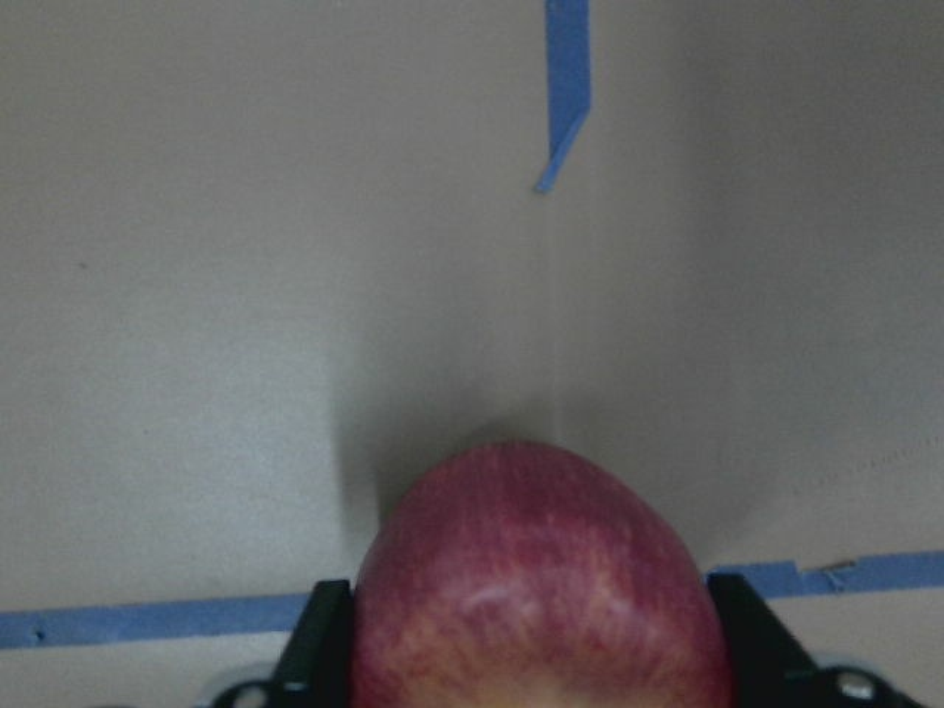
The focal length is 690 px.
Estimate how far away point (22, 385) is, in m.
0.163
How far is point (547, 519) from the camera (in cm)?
13.6
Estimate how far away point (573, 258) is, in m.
0.163
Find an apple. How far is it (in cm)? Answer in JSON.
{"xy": [522, 583], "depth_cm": 12.7}
